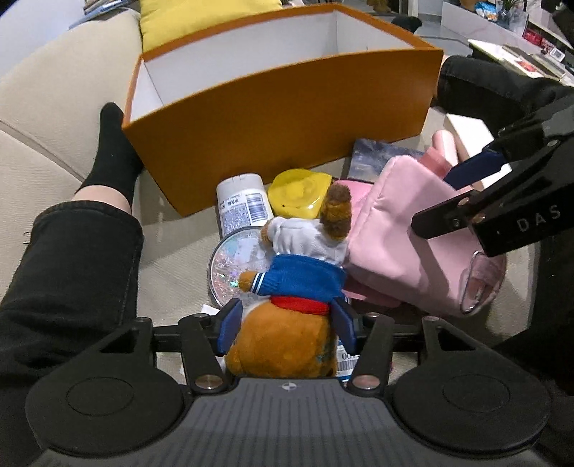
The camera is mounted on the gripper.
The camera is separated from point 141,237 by 0.23 metres.
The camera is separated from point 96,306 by 0.16 metres.
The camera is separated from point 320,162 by 0.26 metres.
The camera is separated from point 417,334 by 0.09 metres.
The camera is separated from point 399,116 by 0.23 metres.
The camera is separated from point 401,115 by 0.23 metres.
